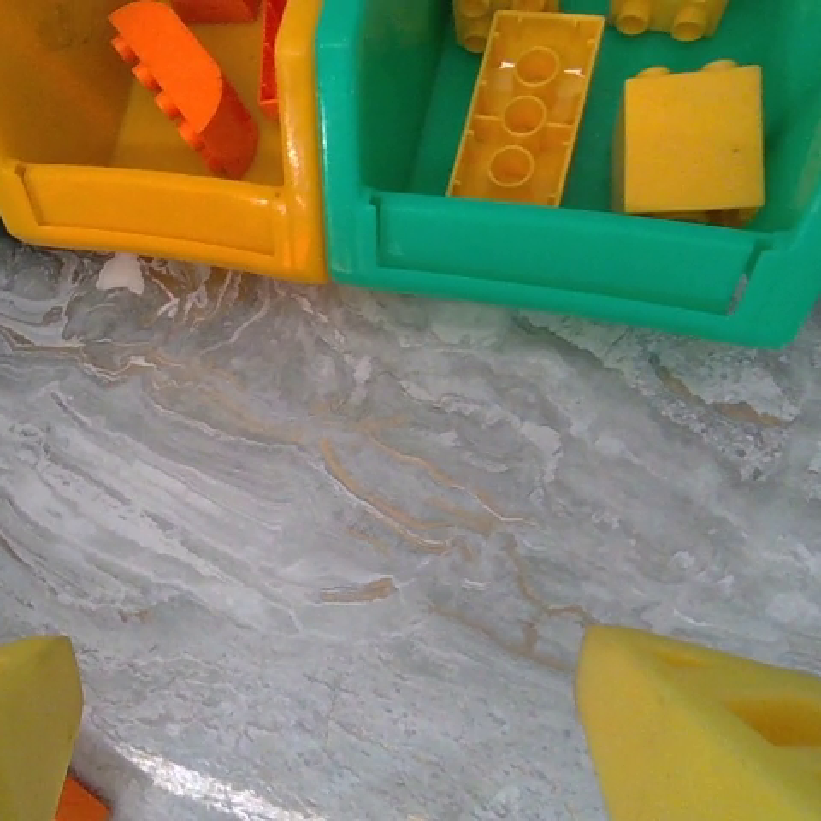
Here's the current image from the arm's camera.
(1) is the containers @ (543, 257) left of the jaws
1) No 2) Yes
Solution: 1
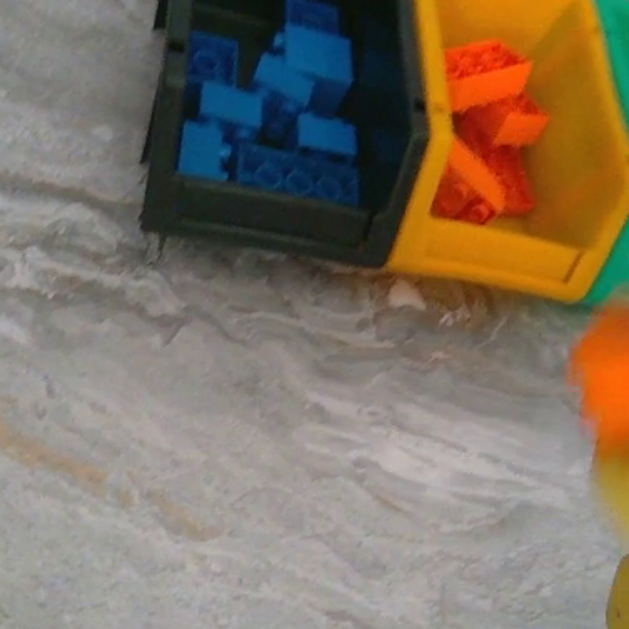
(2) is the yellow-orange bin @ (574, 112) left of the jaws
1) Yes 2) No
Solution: 2
